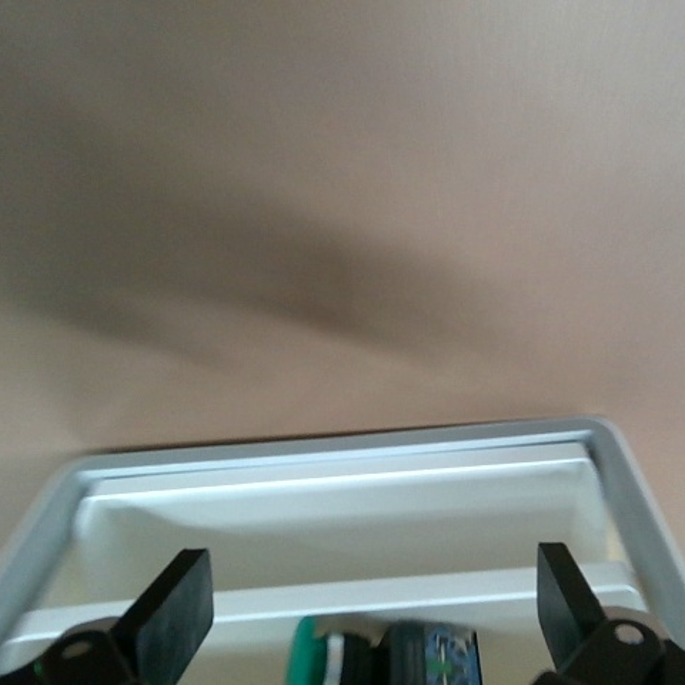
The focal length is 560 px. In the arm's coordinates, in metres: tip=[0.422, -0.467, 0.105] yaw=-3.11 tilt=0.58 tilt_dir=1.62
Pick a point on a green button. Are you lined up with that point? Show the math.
Green button: pixel (387, 660)
Going straight down, the gripper lands at: (383, 336)
Gap right in the picture ≈ -0.001 m
Gap up in the picture ≈ -0.081 m
Picture right, in the arm's axes = (cos(yaw), sin(yaw)) = (cos(-3.11), sin(-3.11)) = (-1.000, -0.032)
Picture up, in the arm's axes = (-sin(yaw), cos(yaw)) = (0.032, -1.000)
Move = gap right × picture right + gap up × picture up = -0.001 × (-1.000, -0.032) + (-0.081) × (0.032, -1.000) = (-0.002, 0.081) m
New position = tip + move = (0.422, -0.467) + (-0.002, 0.081) = (0.420, -0.386) m
Length of the move = √((-0.002)² + 0.081²) = 0.081 m
Lined up (within 0.02 m)? 0.081 ≥ 0.02, so no
